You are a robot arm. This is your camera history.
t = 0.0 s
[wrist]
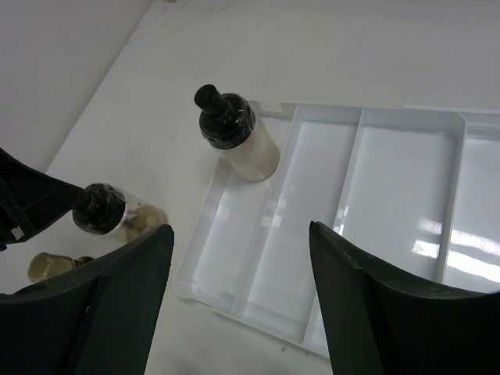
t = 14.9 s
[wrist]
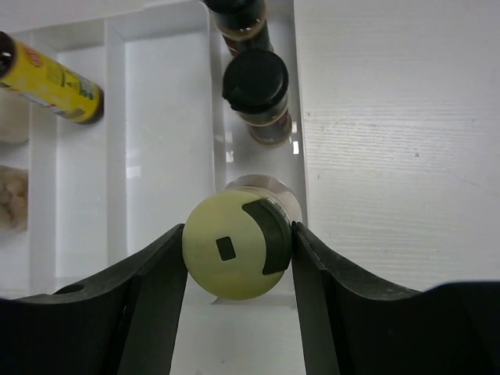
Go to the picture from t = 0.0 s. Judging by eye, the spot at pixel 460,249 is 29.5 cm from the camera.
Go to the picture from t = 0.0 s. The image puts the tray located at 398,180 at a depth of 33.8 cm.
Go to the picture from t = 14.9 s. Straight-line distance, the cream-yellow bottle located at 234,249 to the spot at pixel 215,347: 19.3 cm.
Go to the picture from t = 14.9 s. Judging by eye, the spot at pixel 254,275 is 12.8 cm from the camera.
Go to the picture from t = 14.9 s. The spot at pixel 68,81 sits 25.9 cm from the camera.
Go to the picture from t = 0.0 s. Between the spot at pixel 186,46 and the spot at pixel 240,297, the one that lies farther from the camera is the spot at pixel 186,46.
